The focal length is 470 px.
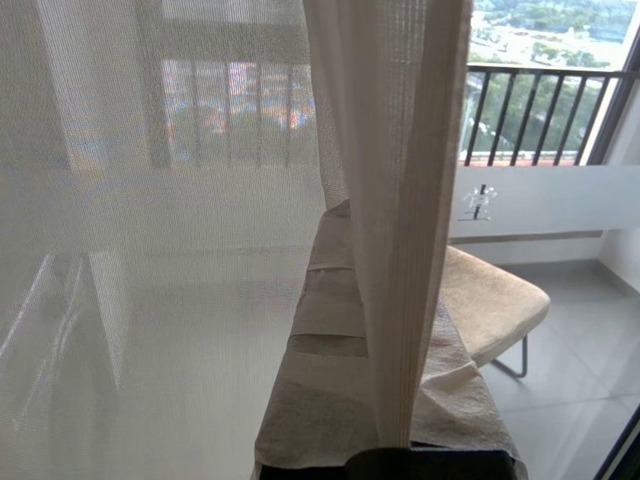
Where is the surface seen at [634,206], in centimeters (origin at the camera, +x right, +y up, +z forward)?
(33.3, 3.5, 49.7)

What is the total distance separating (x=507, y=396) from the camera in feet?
5.905

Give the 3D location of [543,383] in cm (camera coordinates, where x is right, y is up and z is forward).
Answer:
(89.3, -57.8, 187.1)

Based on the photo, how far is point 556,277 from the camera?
2.434 meters

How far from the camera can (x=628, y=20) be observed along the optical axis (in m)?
2.060

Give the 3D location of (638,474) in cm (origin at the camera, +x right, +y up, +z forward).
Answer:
(49.1, -36.1, 71.4)

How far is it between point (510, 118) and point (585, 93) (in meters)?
0.319

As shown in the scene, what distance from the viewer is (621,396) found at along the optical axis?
1.855 meters

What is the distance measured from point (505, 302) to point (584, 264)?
47.20 inches

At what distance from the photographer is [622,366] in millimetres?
1992

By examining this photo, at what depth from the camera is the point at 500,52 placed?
6.498 ft

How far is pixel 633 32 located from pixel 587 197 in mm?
2092

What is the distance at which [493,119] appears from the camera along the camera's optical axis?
6.862ft

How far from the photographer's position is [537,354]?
1.985m

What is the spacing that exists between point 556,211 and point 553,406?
161.7 centimetres

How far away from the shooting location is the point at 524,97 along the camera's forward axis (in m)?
2.055

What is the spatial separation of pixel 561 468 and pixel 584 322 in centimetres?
83.6
